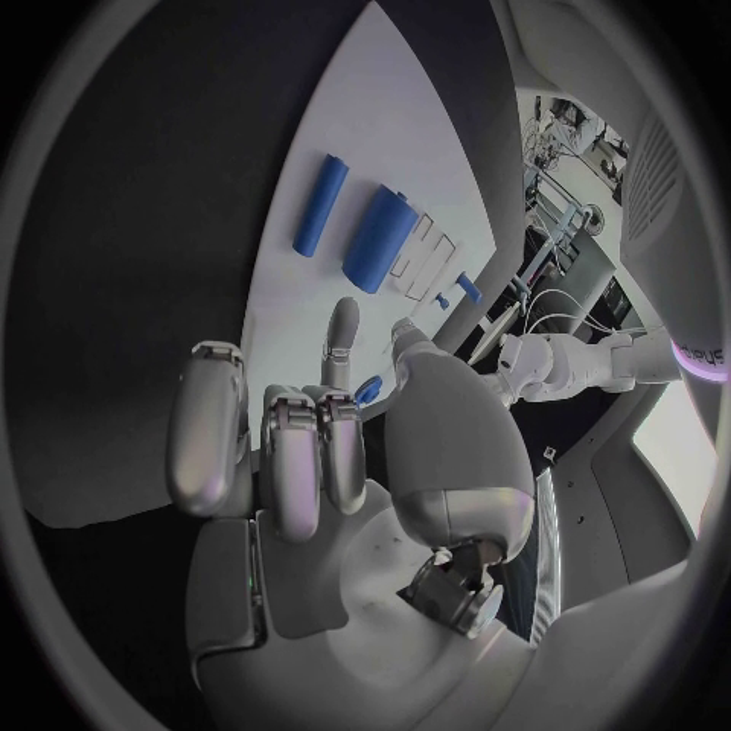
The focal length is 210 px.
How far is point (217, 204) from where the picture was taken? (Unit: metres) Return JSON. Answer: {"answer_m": 0.079}
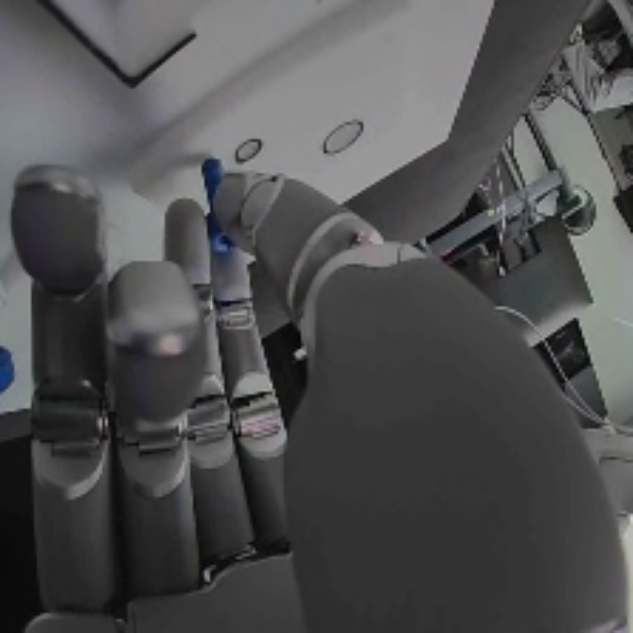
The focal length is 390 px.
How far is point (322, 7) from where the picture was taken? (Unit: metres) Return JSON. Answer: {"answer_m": 0.103}
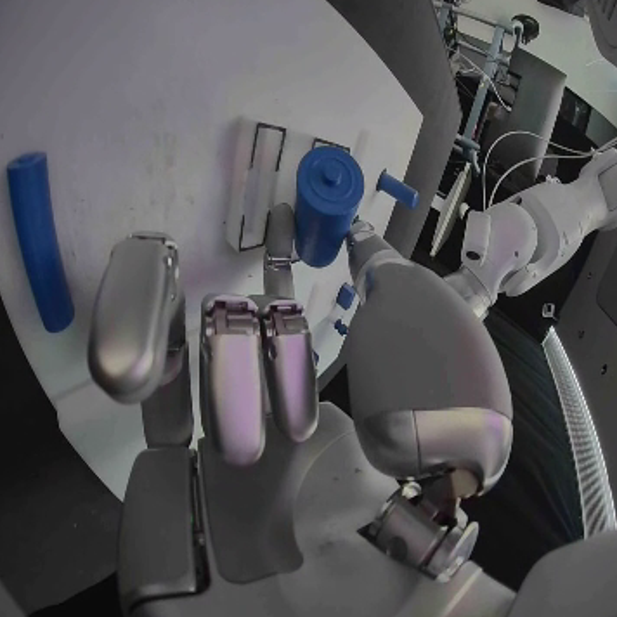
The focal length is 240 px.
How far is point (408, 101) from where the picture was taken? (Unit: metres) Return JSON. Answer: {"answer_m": 0.206}
